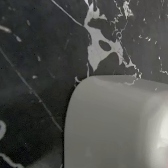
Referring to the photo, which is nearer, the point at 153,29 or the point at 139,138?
the point at 139,138

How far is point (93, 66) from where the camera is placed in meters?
0.125

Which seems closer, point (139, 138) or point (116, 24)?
point (139, 138)

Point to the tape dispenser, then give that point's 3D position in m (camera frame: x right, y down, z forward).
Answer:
[112, 124], at (0.012, 0.016, 0.094)

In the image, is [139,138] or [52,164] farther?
[52,164]

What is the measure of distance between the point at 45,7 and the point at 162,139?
7.3 cm

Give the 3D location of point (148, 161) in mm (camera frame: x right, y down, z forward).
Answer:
(24, 26, 82)

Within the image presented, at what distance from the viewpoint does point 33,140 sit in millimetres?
109

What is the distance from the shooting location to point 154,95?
0.089 m

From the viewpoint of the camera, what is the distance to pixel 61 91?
11.5 cm

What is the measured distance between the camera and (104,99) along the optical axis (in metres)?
0.101

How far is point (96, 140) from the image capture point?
10.1 cm

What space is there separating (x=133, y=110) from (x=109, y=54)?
5.1cm

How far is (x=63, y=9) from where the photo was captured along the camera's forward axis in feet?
0.364

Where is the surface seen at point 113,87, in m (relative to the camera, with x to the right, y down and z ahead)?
(0.014, 0.001, 0.104)

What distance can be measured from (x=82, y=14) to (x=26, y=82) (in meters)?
0.042

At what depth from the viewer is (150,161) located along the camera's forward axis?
0.267 ft
